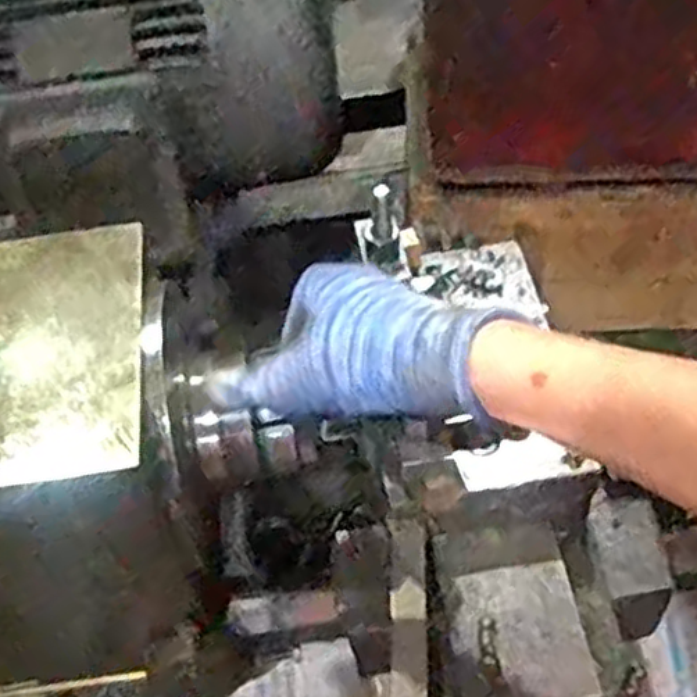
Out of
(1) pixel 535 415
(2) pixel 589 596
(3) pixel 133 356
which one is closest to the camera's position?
(1) pixel 535 415

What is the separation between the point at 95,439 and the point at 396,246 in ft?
0.718

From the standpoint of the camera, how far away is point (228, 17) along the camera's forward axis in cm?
66.7

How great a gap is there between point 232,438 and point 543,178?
34.1 cm

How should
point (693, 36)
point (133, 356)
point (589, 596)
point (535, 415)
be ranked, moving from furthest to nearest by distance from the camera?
point (693, 36), point (589, 596), point (133, 356), point (535, 415)

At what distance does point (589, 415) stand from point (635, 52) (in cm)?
34.8

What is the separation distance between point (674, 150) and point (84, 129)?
403 millimetres

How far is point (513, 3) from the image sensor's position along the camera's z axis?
0.591m

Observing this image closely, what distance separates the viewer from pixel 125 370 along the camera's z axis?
16.32 inches

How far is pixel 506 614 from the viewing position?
1.517 feet

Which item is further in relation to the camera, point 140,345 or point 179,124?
point 179,124

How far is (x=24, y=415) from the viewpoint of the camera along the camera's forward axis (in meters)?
0.396

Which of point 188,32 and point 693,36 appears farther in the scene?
point 188,32

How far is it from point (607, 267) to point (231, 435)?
38.4 centimetres

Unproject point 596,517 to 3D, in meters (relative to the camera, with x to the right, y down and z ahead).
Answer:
(0.140, 0.096, 0.514)

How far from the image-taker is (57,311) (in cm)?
43.5

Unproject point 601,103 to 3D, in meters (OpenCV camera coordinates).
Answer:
(0.170, -0.164, 0.635)

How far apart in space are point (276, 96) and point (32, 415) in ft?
1.209

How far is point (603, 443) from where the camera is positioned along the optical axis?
34.6 centimetres

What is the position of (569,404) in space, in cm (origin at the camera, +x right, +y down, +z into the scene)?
(8.4, 2.2, 34.9)

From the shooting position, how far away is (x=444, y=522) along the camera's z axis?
49.7cm

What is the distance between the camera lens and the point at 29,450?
1.262 feet

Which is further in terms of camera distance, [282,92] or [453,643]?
[282,92]
